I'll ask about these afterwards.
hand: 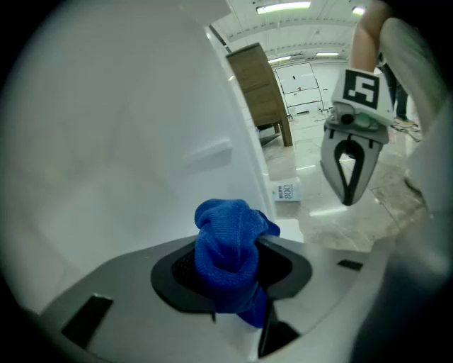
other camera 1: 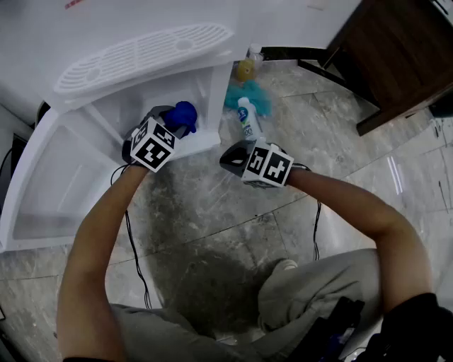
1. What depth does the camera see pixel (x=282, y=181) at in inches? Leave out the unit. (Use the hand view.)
10.3
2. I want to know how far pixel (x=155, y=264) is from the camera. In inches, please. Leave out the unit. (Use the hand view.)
1.9
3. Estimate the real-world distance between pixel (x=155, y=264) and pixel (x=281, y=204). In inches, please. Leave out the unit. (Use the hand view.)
11.7
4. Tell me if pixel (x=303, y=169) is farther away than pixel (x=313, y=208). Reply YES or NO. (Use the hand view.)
YES
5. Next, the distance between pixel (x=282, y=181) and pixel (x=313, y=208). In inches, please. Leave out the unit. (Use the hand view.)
4.1
